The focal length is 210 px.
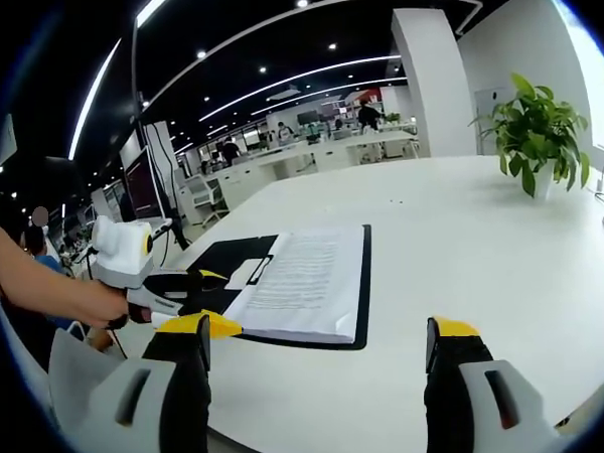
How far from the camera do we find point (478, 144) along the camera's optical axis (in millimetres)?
2263

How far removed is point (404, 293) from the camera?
0.907 feet

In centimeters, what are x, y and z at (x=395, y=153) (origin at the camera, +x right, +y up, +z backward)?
(210.3, 167.7, -431.7)

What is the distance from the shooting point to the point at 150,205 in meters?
0.58

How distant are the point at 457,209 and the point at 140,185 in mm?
972

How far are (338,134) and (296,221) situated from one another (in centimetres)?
390.8

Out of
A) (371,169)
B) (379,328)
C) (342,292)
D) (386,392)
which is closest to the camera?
(386,392)

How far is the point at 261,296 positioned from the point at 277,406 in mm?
195

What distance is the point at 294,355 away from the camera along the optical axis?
23.8cm

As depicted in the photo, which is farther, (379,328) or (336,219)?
(336,219)

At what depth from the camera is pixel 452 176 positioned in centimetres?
62.6

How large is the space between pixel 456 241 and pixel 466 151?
8.975ft

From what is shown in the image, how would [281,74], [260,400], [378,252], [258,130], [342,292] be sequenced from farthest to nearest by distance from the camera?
1. [258,130]
2. [281,74]
3. [378,252]
4. [342,292]
5. [260,400]

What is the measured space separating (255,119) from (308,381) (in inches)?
254.31

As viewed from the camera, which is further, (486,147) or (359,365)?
(486,147)

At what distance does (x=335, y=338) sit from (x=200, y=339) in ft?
0.60

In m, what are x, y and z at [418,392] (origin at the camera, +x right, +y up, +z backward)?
(0.116, -0.172, -0.144)

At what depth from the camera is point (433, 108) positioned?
77.05 inches

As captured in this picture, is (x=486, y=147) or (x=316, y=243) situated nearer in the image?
(x=316, y=243)

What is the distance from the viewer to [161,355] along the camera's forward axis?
0.08 m

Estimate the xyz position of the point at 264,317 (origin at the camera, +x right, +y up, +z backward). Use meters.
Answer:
(-0.059, -0.138, -0.300)

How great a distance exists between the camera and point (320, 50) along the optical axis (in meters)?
3.40

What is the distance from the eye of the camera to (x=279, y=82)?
14.150 ft
